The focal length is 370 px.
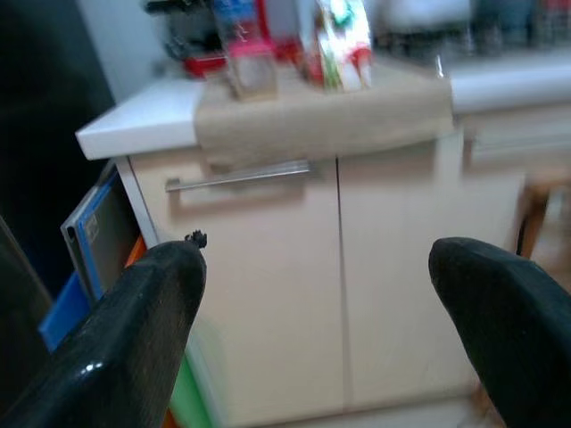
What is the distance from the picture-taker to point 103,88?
888 millimetres

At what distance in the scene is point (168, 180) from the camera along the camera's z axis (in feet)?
1.676

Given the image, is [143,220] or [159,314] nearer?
[159,314]

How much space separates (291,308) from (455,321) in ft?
1.930

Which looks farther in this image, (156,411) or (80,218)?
(80,218)

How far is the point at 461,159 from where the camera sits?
21.01 inches

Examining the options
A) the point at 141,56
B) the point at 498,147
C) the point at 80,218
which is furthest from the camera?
the point at 141,56

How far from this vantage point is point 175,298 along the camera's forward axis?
8.0cm

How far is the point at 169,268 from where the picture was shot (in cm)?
7.8

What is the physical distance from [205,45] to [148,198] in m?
0.540

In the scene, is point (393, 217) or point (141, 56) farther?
point (141, 56)

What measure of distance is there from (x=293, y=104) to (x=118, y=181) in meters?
0.288

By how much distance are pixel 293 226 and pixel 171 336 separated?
1.620 ft

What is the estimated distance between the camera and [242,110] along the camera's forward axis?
1.522ft

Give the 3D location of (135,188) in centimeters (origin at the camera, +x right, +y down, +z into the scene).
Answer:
(-21.8, -3.9, 51.2)

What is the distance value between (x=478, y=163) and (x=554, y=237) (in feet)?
0.576

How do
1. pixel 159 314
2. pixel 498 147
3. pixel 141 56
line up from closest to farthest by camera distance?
pixel 159 314, pixel 498 147, pixel 141 56

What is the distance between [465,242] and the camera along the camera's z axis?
95mm

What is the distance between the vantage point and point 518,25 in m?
0.832

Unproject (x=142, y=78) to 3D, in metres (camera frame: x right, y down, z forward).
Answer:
(-0.385, -0.360, 0.944)

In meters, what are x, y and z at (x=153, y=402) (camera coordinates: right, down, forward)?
(-0.026, 0.036, 0.070)

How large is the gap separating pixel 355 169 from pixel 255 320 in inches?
13.15

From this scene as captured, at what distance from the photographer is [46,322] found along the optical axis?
0.408 meters
